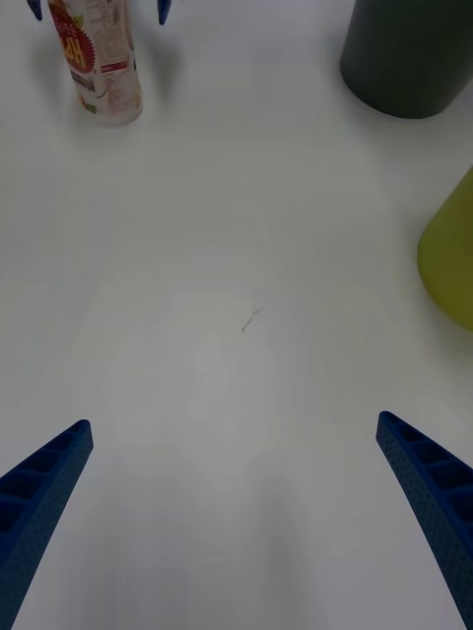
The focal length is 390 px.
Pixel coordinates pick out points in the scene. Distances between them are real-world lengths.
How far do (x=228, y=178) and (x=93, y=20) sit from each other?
0.569 feet

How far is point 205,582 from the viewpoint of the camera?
270mm

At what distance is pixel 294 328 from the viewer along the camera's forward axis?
0.353 meters

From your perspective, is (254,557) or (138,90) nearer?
(254,557)

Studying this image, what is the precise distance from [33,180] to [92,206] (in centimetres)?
6.5

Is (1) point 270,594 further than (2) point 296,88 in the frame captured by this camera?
No

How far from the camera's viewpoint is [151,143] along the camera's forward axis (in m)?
0.410

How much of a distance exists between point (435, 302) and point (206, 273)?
0.228 metres

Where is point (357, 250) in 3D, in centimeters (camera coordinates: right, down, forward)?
(12.7, -6.9, 39.3)

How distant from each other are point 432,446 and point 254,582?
7.95 inches

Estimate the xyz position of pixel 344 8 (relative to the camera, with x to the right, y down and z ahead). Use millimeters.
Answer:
(156, -431, 532)

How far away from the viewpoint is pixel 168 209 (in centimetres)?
38.2

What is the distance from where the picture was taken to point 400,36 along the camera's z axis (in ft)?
1.299

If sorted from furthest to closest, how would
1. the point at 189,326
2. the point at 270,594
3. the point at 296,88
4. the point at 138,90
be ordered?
1. the point at 296,88
2. the point at 138,90
3. the point at 189,326
4. the point at 270,594

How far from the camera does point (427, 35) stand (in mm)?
385

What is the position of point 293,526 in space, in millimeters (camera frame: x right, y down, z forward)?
(46, 158, 291)

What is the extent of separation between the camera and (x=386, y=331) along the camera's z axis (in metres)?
0.363

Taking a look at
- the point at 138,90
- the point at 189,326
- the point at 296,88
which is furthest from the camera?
the point at 296,88

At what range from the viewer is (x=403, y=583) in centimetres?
28.5

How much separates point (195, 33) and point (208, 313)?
1.229ft

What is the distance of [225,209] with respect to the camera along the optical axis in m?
0.391

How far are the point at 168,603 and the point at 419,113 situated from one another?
1.839ft
